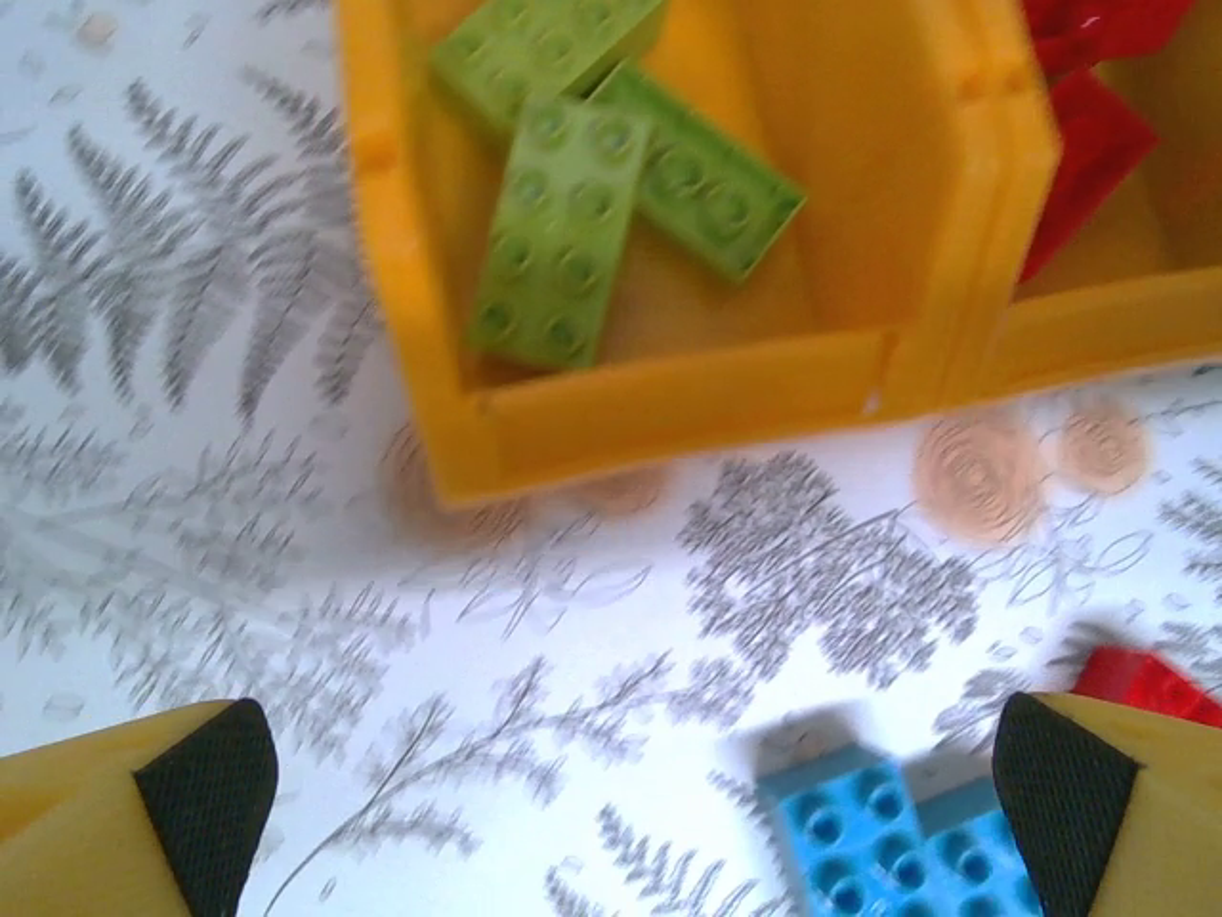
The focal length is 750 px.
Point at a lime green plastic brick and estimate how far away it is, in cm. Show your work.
Pixel: (575, 170)
Endpoints: (527, 364), (590, 106)
Size in pixels = sqrt((590 - 527)^2 + (364 - 106)^2) = 266 px
Real size: about 6.4 cm
Depth = focal length * real size / size in pixels = 750 * 6.4 / 266 = 18.0 cm
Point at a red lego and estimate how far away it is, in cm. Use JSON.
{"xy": [1121, 677], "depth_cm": 19.6}
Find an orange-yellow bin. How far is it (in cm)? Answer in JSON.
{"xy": [905, 109], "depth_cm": 15.5}
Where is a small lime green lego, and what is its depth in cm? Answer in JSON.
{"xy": [516, 48], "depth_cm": 19.4}
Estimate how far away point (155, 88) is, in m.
0.203
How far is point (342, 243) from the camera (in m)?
0.202
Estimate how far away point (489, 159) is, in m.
0.207
